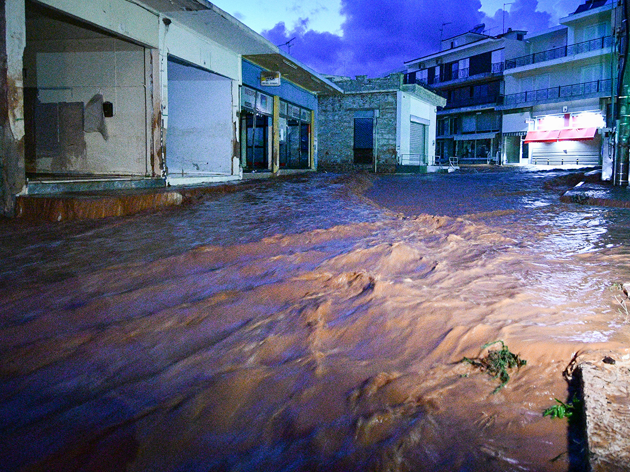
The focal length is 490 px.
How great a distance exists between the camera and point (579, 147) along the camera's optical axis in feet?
126

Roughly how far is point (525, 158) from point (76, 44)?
1501 inches

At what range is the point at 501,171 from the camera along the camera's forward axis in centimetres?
2971

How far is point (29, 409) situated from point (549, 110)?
4378 cm

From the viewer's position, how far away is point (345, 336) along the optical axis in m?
3.05

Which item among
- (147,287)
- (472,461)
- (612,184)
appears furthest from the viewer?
(612,184)

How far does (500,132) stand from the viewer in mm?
43983

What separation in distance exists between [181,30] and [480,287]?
1098 cm

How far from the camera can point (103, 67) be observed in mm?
11449

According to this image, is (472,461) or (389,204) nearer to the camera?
(472,461)

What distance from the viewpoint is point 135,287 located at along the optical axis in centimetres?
393

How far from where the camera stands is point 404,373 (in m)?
2.61

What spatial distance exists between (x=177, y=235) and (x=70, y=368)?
3.64 metres

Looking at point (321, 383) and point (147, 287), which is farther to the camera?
point (147, 287)

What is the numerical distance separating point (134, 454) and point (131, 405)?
1.18ft

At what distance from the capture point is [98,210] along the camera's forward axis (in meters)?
7.66

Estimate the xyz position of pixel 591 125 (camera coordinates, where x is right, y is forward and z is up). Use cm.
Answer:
(2025, 3674, 810)

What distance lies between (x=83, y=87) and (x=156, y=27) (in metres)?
2.31

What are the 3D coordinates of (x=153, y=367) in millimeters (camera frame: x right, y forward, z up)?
(-872, 2623, -713)

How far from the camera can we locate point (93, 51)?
11441 mm

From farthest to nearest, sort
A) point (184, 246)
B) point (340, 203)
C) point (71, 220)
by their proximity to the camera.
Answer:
point (340, 203)
point (71, 220)
point (184, 246)

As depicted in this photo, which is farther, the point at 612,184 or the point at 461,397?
the point at 612,184

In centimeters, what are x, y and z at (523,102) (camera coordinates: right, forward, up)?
(1732, 4143, 1109)
